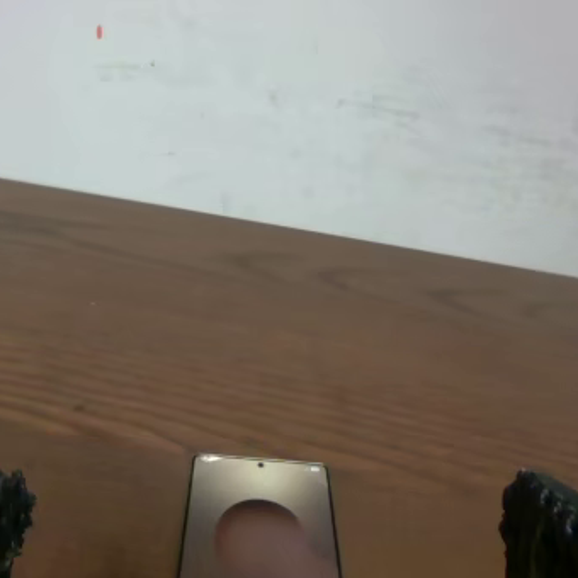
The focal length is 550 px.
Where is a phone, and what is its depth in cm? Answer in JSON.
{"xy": [260, 543], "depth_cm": 27.2}
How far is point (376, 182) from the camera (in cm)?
58.9
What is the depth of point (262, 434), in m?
0.340
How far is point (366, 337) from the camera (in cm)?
45.4
